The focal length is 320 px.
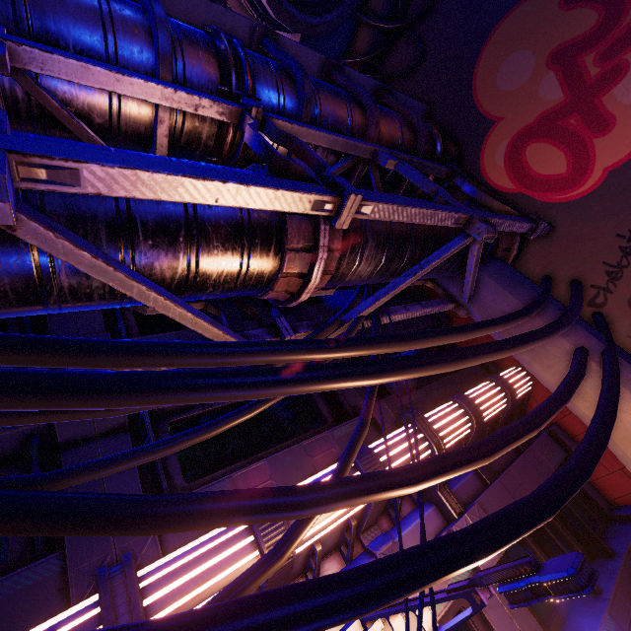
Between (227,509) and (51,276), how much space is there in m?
1.95

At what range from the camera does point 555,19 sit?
6086 millimetres

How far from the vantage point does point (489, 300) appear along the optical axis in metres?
6.08

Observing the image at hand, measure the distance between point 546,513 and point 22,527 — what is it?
118 inches

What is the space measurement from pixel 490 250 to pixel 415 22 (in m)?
6.85

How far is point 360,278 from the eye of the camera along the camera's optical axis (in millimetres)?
4328

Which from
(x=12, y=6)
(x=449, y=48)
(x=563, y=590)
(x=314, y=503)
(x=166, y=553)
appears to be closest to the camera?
(x=314, y=503)

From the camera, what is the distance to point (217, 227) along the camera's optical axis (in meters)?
2.76

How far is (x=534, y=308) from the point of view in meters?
4.95

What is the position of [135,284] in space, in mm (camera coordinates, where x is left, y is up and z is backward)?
(1246, 215, -2186)

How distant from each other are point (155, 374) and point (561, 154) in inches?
321

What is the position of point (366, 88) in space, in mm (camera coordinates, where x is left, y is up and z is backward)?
(-1117, 4997, -6938)

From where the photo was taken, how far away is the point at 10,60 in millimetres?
2738

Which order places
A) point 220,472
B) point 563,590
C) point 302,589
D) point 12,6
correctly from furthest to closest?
1. point 220,472
2. point 12,6
3. point 563,590
4. point 302,589

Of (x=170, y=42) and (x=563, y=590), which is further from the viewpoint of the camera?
(x=170, y=42)

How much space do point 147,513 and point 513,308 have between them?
20.4 ft

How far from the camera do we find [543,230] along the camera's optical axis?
6.27 metres

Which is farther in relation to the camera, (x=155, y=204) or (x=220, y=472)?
(x=220, y=472)

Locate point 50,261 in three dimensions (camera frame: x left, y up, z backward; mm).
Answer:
(1801, 366, -2146)

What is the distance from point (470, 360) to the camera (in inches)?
110

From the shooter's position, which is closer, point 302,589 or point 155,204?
point 302,589

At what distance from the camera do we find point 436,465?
235 cm

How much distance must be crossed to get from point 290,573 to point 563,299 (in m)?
7.02
